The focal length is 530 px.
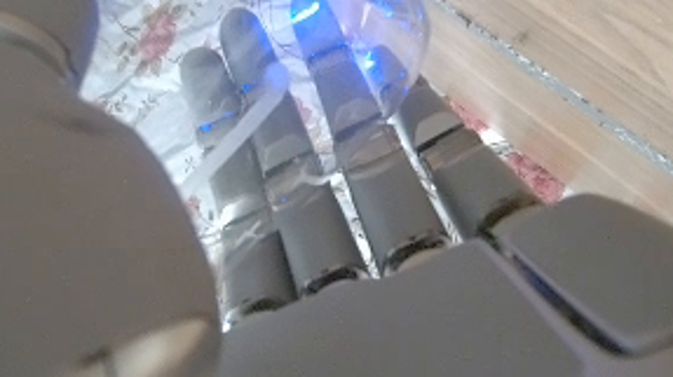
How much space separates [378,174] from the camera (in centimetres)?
11.8

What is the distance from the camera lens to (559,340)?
0.06 meters

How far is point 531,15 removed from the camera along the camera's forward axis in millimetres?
216

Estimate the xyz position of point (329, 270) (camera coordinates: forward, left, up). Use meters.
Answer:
(0.106, 0.002, -0.015)

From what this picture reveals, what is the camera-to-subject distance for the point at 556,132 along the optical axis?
13.95 inches

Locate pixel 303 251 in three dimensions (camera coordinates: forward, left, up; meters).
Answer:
(0.110, 0.007, -0.012)

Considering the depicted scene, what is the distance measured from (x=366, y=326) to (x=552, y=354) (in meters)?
0.02

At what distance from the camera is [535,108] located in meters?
0.34

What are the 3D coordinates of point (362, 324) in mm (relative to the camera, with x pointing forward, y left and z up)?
(70, -3, -16)

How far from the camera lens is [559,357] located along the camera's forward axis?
0.06 meters

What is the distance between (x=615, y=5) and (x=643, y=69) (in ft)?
0.12

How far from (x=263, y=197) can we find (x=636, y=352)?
0.08 m

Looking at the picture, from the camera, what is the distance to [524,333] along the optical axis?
6.5 centimetres

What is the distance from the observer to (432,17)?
0.32m

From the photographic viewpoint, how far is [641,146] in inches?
10.41
